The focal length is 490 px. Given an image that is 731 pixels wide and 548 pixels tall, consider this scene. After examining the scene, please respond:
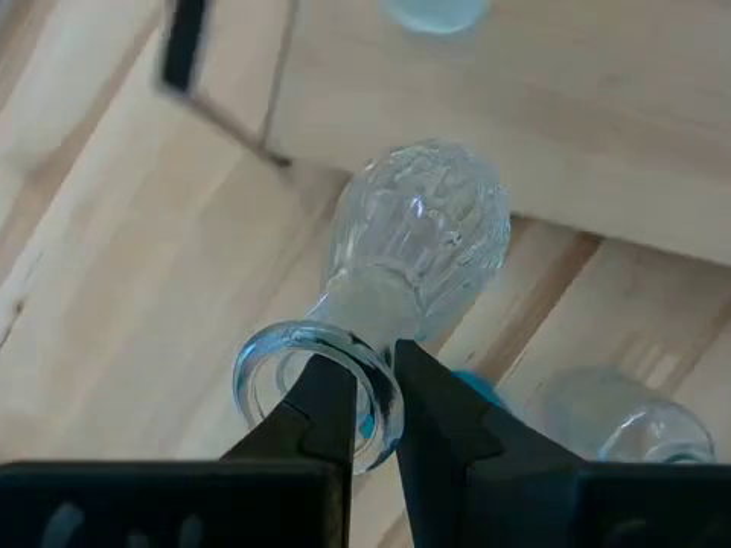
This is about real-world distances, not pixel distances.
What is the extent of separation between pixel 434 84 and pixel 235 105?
12.7 centimetres

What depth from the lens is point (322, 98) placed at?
0.267 m

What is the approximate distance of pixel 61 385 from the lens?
322 mm

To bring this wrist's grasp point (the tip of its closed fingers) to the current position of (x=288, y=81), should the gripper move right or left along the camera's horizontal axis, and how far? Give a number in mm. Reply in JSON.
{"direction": "left", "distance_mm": 45}

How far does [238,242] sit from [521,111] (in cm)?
18.6

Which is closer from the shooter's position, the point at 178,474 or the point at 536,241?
the point at 178,474

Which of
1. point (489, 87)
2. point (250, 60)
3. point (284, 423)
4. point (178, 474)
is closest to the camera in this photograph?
point (178, 474)

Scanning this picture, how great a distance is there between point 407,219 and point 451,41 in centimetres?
15.6

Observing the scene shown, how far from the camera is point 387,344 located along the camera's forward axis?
10.9 cm

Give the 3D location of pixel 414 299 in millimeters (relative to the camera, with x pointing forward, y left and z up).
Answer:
(140, -14, -7)

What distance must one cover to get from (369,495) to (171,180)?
250 mm

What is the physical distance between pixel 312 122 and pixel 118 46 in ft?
0.483

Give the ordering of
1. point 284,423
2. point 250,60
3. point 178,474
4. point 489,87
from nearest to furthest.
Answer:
1. point 178,474
2. point 284,423
3. point 489,87
4. point 250,60

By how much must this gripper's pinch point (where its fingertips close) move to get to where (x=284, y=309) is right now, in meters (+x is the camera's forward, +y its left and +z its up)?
(0.213, 0.057, -0.003)

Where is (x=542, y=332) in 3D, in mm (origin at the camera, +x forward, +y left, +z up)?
(330, -115, -38)

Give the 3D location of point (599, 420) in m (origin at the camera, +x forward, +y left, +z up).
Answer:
(0.272, -0.125, -0.079)

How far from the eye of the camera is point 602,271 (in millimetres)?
327

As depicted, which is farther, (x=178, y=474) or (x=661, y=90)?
(x=661, y=90)

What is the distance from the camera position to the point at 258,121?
12.23 inches

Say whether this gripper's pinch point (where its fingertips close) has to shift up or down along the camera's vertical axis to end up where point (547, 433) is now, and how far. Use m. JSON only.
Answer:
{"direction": "down", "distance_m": 0.084}

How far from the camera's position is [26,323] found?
1.039 ft

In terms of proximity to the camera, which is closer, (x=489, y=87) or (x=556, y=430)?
(x=489, y=87)

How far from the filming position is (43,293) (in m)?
0.315

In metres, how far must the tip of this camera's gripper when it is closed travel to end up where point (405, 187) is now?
0.076

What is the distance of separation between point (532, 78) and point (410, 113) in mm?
68

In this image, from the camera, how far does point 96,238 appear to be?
0.313m

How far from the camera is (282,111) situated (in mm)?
267
